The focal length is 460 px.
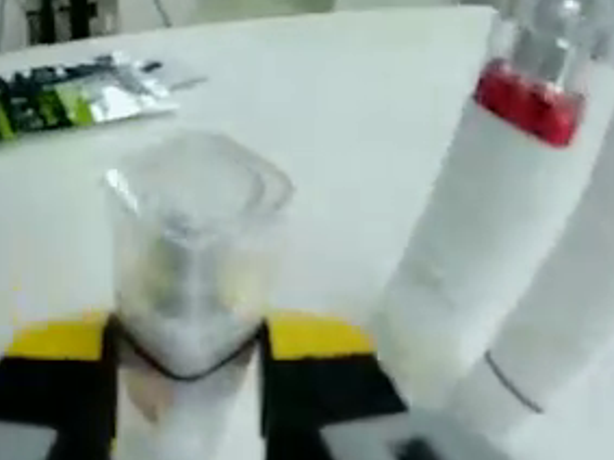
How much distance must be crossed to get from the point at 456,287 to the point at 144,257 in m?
0.123

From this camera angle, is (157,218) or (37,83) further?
(37,83)

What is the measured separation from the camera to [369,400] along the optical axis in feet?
0.266

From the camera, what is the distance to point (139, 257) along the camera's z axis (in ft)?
0.257

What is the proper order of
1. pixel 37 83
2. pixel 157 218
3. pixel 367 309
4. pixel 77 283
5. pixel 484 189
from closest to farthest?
pixel 157 218, pixel 484 189, pixel 77 283, pixel 367 309, pixel 37 83

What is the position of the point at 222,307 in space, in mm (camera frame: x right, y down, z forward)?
(-15, 15, 85)

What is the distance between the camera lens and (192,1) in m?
1.808

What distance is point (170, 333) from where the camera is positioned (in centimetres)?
8.9

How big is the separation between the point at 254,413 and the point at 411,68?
16.76 inches

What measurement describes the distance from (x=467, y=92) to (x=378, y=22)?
0.229m

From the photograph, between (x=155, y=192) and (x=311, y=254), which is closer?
(x=155, y=192)

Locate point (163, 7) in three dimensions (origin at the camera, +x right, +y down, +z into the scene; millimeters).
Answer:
(-608, -970, 1744)

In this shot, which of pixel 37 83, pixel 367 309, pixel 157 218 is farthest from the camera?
pixel 37 83

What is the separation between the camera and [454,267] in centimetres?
16.0

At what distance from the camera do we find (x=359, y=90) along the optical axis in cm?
41.9

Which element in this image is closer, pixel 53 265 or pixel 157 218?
pixel 157 218

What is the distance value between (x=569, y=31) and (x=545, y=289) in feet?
0.274

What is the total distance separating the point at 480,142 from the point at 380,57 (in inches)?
15.85

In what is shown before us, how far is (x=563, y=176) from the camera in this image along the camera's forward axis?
131 millimetres

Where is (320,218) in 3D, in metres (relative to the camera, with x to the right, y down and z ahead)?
(0.008, -0.007, 0.271)

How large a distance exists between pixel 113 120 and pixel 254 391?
0.741 feet

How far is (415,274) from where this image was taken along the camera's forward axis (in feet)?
0.574

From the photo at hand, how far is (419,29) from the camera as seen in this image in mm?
629
